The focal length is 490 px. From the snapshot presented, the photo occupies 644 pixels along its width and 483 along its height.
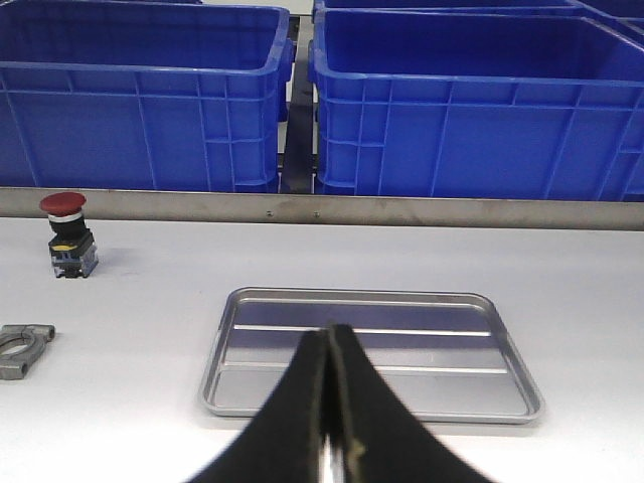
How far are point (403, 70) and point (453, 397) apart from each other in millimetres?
600

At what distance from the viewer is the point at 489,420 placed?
1.086 ft

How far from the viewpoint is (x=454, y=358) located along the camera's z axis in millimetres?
389

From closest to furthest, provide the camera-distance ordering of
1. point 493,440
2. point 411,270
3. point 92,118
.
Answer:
point 493,440 < point 411,270 < point 92,118

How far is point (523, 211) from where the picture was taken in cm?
60.3

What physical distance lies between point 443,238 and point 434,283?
0.100 m

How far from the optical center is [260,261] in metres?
0.522

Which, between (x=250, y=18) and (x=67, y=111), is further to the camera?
(x=250, y=18)

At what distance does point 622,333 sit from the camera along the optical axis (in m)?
0.428

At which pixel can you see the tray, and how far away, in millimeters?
(443, 390), 358 millimeters

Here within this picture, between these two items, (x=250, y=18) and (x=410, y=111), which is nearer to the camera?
(x=410, y=111)

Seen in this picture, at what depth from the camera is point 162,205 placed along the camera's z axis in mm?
599

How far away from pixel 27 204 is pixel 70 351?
0.289 metres

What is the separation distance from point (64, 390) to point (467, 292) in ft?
1.151

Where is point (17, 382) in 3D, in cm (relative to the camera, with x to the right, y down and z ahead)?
(-21.6, 10.9, 35.8)

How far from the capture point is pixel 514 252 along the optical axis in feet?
1.815

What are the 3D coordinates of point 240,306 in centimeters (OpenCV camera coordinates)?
(-7.0, 6.8, 44.3)

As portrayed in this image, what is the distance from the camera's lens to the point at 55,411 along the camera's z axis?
0.336 meters
